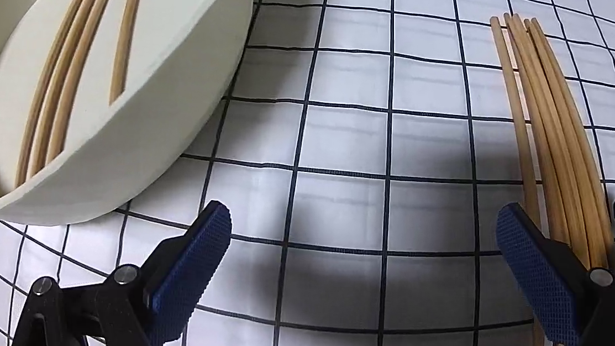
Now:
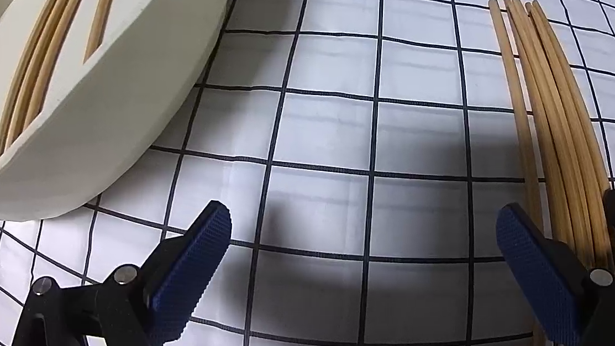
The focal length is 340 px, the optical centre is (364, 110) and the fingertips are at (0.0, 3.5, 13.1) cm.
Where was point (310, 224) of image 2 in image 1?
[333, 223]
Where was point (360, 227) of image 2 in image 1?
[378, 226]
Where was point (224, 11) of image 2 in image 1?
[248, 29]
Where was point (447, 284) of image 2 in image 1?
[455, 276]
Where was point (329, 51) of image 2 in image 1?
[346, 67]
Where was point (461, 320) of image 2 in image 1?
[469, 308]
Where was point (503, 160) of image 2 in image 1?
[504, 164]
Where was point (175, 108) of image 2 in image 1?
[205, 119]
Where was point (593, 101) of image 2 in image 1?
[586, 110]
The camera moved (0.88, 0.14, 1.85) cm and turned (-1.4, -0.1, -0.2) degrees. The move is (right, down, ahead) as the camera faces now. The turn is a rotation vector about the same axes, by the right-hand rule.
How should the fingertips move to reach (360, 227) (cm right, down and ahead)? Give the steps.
In image 1: (378, 226)
Lens distortion: small
Without the rotation = (378, 226) rotated by (1.4, 0.1, 0.2) degrees = (378, 217)
Disparity in x = 378 - 360 = 18 px
Pixels from centre = 378 - 364 = 14 px
Depth = (focal length × move right - pixels from centre × move ahead) / disparity = (340 × 0.88 - 14 × 1.85) / 18 = (299.2 - 25.9) / 18 = 273.3 / 18 = 15.2 cm
Right of the camera ≈ -0.2 cm
Down from the camera ≈ 5.5 cm
From the fingertips = (right, down, depth) - fingertips = (-0.2, 5.5, 15.2) - (0.0, 3.5, 13.1) = (-0.2, 2.0, 2.1) cm
Between the fingers? no
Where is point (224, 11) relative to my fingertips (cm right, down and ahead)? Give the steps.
In image 1: (248, 29)
Lens distortion: too large to triangulate
Estimated depth ≈ 17.2 cm
Right of the camera ≈ -7.8 cm
Down from the camera ≈ -5.5 cm
From the fingertips = (right, down, depth) - fingertips = (-7.8, -5.5, 17.2) - (0.0, 3.5, 13.1) = (-7.8, -9.0, 4.1) cm
Between the fingers? no
